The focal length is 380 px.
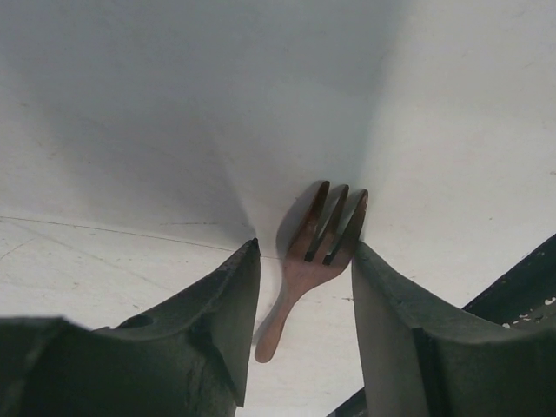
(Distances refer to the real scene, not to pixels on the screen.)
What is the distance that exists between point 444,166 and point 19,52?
117mm

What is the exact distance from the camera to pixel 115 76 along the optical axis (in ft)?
0.32

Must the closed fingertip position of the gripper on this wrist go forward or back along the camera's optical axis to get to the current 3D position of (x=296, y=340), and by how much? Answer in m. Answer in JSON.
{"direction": "forward", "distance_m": 0.086}

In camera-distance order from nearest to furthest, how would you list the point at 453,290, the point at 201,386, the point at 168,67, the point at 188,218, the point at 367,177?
the point at 201,386 → the point at 168,67 → the point at 367,177 → the point at 188,218 → the point at 453,290

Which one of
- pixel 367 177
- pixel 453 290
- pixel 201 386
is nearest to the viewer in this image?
pixel 201 386

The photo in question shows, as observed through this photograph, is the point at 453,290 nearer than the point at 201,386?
No

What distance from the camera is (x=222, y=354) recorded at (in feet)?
0.29

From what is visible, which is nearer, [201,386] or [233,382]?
[201,386]

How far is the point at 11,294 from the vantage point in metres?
0.22

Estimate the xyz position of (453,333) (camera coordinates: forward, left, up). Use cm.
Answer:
(6.5, -3.2, -2.3)

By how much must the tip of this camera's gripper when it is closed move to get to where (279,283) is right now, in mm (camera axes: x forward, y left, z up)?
(28, 10, -18)

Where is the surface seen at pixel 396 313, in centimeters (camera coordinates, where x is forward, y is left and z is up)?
(8.1, -2.6, -2.3)

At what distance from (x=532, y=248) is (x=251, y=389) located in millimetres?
285

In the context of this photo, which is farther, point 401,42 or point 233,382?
point 233,382

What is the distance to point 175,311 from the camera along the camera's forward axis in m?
0.09

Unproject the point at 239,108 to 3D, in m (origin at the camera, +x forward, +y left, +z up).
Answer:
(0.101, 0.010, 0.027)

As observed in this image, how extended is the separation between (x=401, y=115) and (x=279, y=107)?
3.3cm

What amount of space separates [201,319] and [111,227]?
0.09 meters

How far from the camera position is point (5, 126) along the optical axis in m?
0.12

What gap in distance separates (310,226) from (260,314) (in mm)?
96

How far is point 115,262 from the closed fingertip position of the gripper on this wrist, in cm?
8.9

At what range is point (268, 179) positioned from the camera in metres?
0.12

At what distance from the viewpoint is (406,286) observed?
99 mm

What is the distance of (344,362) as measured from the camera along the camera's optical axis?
0.26m

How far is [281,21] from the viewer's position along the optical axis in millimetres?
82

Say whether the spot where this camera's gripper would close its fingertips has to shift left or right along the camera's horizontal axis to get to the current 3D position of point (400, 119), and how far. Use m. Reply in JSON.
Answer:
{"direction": "right", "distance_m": 0.022}

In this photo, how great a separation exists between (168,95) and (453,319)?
0.289 feet
